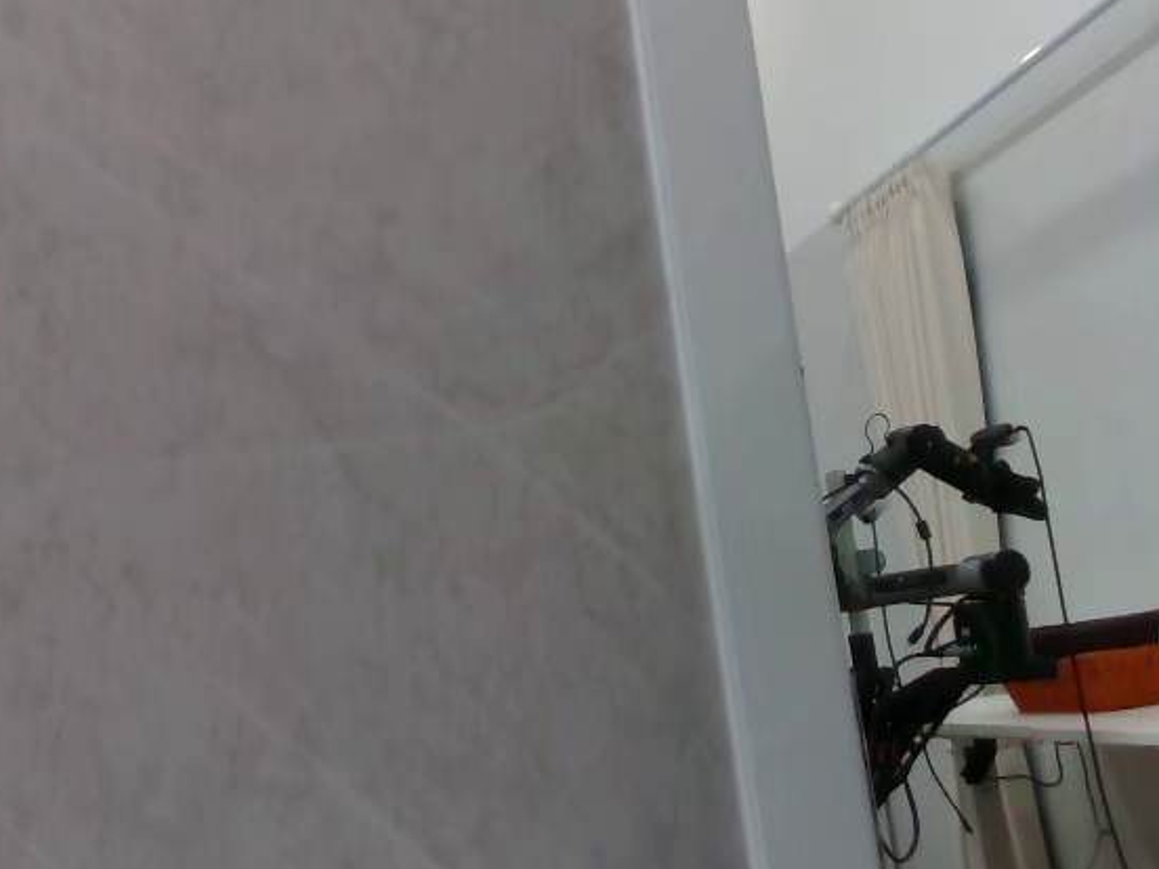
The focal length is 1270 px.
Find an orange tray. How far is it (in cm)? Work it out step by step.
Location: (1124, 679)
Opposite edges: (1091, 654), (1098, 710)
Size in the image = sqrt((1098 - 1091)**2 + (710 - 654)**2) = 56 px
Actual size ~ 9.5 cm
Depth = focal length * actual size / size in the image = 1270 * 9.5 / 56 = 215.4 cm
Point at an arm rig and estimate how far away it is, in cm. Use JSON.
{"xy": [901, 716], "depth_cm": 183.8}
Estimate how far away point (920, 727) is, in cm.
182.1
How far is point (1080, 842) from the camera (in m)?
2.797
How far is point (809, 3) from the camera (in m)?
3.601
